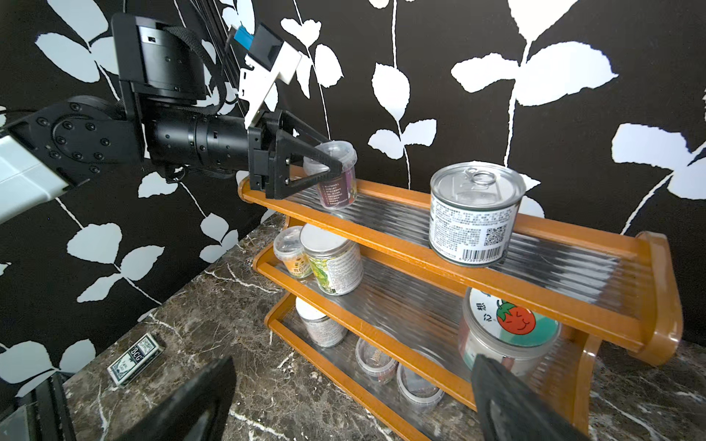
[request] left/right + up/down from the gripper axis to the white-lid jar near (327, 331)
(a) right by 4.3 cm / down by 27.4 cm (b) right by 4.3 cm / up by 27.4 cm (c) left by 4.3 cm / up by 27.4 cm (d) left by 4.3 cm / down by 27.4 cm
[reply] d
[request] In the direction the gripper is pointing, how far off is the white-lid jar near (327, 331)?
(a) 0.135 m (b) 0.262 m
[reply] b
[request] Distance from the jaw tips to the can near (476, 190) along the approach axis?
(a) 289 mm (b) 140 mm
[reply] b
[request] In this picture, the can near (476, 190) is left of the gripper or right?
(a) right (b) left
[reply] a
